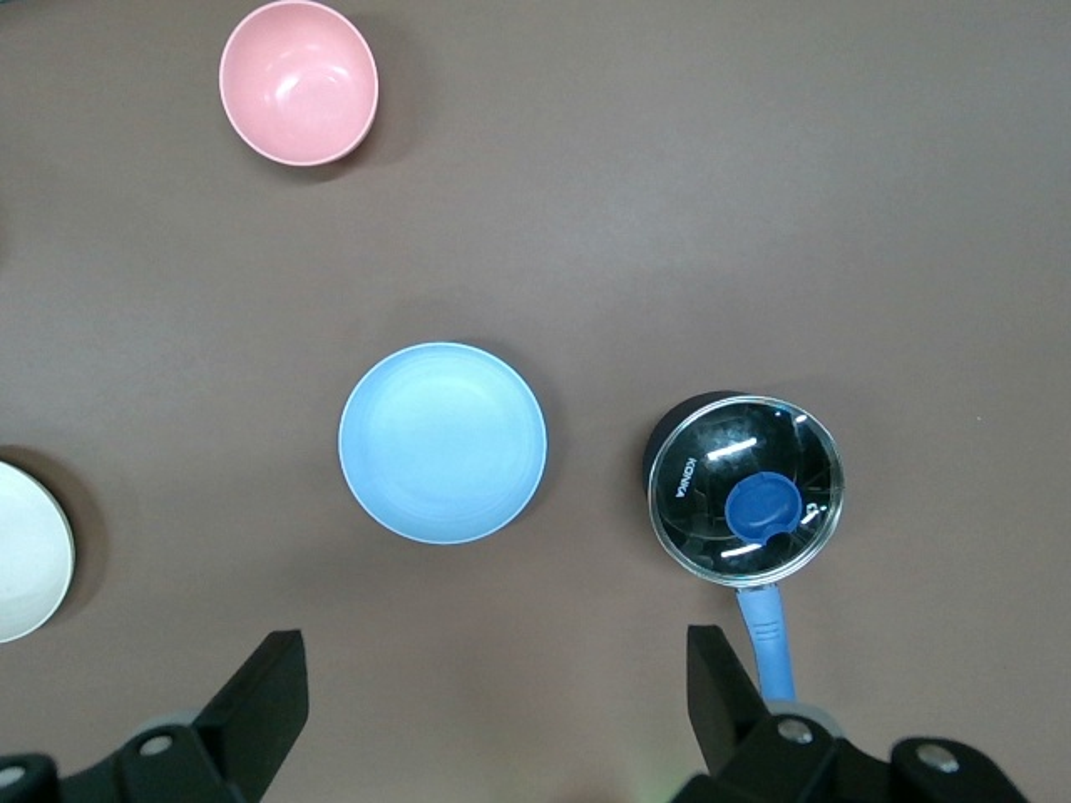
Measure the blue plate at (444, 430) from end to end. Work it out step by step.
Real span ≈ 19.9 cm
Opposite edges: (340, 443), (546, 443)
Span in the image = 546 - 340 = 206 px
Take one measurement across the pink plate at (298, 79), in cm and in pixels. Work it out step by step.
Real span ≈ 13.4 cm
Opposite edges: (220, 82), (377, 82)
Span in the image = 377 - 220 = 157 px
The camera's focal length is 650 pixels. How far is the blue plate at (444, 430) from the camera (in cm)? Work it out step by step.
Distance from the camera = focal length × real span / span in the image = 650 × 19.9 / 206 = 62.8 cm
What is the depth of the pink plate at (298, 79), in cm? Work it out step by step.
Distance from the camera = focal length × real span / span in the image = 650 × 13.4 / 157 = 55.5 cm
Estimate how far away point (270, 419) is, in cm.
64.4
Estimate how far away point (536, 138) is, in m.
0.60
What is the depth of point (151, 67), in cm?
59.5
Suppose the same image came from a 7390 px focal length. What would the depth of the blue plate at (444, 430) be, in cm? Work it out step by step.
Distance from the camera = focal length × real span / span in the image = 7390 × 19.9 / 206 = 713.9 cm
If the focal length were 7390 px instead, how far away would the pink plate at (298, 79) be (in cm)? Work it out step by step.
Distance from the camera = focal length × real span / span in the image = 7390 × 13.4 / 157 = 630.7 cm
